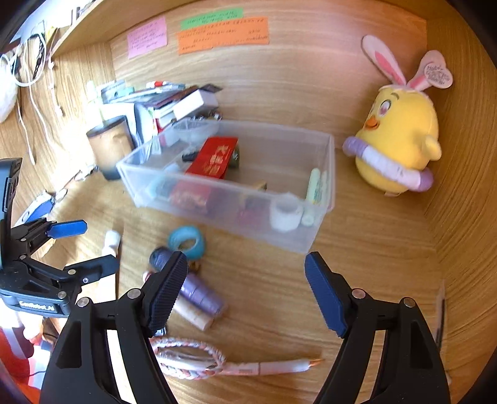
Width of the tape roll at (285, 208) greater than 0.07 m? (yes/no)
No
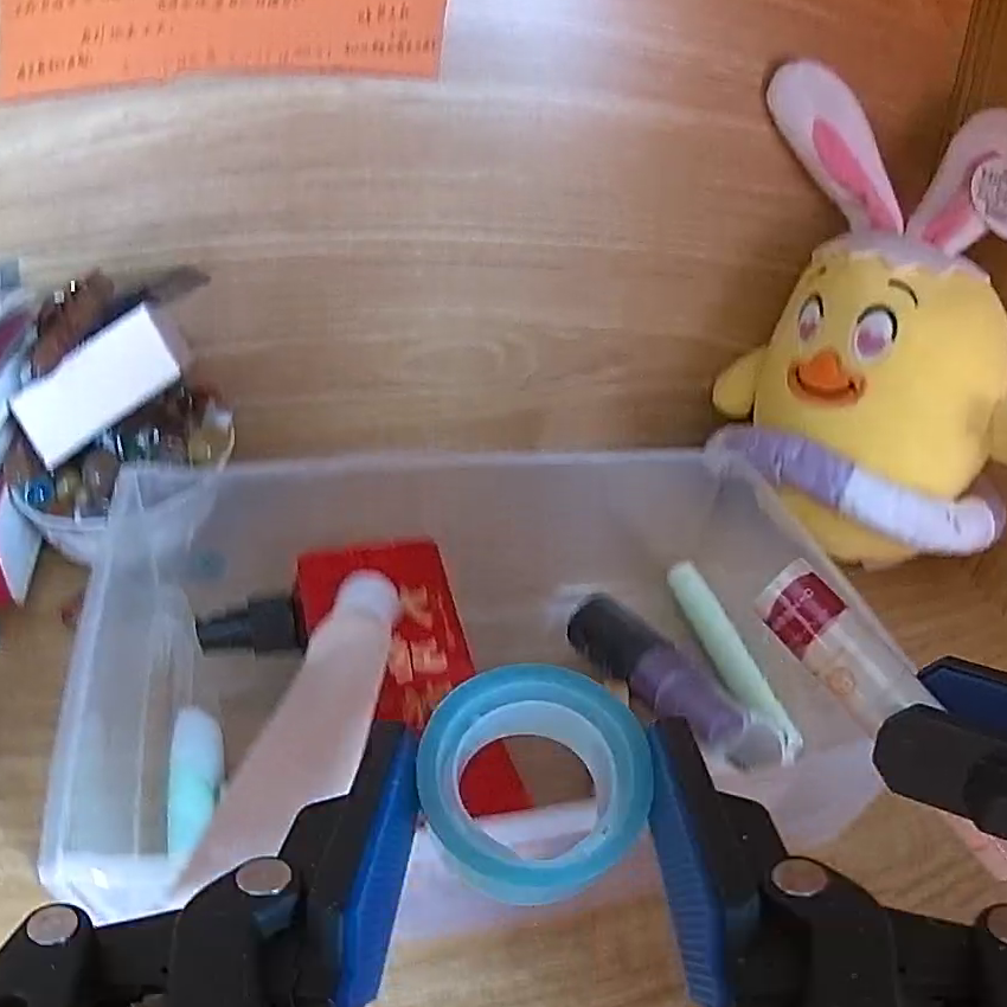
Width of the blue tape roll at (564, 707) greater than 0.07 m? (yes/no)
No
